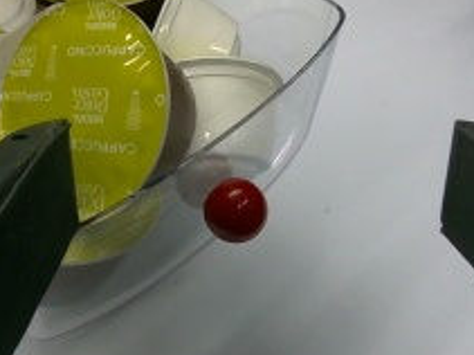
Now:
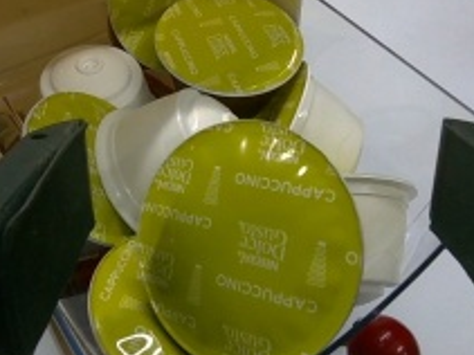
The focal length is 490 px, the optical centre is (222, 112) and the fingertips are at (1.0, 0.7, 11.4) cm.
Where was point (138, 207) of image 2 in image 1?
[0, 100]
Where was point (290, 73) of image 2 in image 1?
out of view
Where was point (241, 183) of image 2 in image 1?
[72, 55]
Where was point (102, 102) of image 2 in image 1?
out of view
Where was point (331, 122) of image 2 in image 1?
[202, 22]
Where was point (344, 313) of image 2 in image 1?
[156, 148]
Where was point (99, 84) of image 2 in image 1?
out of view
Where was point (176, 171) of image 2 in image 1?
[24, 59]
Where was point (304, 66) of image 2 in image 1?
out of view
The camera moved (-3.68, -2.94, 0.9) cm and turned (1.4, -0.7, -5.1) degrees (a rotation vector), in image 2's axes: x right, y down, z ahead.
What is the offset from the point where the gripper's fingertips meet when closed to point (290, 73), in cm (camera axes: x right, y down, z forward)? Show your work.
In image 1: out of view, so can't triangulate
Depth by eye: about 16.5 cm
Right of the camera = (x - centre x) * depth / focal length = (290 - 222) * 16.5 / 490 = 2.3 cm
Down from the camera = (y - centre y) * depth / focal length = (73 - 112) * 16.5 / 490 = -1.3 cm
Offset = (right, down, depth) - fingertips = (2.3, -1.3, 16.5) - (1.0, 0.7, 11.4) = (1.3, -2.0, 5.1) cm
Between the fingers? no
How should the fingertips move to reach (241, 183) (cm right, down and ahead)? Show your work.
In image 1: (72, 55)
Lens distortion: small
Corrected for the turn = (72, 55) rotated by (-1.4, 0.7, 5.1) degrees = (84, 55)
Shift in x = 84 - 241 = -157 px
Pixels from centre = 84 - 222 = -138 px
Depth = (focal length * move right - pixels from centre * move ahead) / shift = (490 * (-3.68) - (-138) * 0.9) / (-157) = (-1803.2 - (-124.2)) / (-157) = -1679 / (-157) = 10.7 cm
Right of the camera = (x - centre x) * depth / focal length = (241 - 222) * 10.7 / 490 = 0.4 cm
Down from the camera = (y - centre y) * depth / focal length = (183 - 112) * 10.7 / 490 = 1.6 cm
Offset = (right, down, depth) - fingertips = (0.4, 1.6, 10.7) - (1.0, 0.7, 11.4) = (-0.6, 0.9, -0.7) cm
Between the fingers? yes
